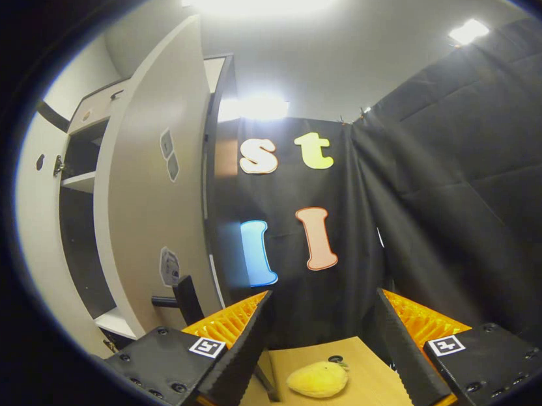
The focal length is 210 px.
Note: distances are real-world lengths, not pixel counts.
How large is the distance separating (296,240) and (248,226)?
21.8 centimetres

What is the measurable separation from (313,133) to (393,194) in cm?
64.1

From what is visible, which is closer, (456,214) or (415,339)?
(415,339)

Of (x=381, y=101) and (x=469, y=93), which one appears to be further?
(x=381, y=101)

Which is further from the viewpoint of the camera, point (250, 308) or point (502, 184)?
point (502, 184)

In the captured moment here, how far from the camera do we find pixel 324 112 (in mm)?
1441

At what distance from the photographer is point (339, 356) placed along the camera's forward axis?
58.3cm

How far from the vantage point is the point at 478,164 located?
1.263 ft

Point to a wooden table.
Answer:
(356,403)

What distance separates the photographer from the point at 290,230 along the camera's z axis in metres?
0.881

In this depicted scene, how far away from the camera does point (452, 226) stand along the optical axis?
0.492m

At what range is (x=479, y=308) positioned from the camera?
31.6 centimetres

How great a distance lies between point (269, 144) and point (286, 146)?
9.8cm

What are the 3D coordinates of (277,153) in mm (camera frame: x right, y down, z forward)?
(24, -284, 1040)

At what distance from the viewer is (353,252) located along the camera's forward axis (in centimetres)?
92.9

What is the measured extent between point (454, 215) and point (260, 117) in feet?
3.632

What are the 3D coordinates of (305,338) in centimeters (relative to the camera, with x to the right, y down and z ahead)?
(10.7, 69.1, 74.8)

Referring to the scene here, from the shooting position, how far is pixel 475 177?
1.319ft
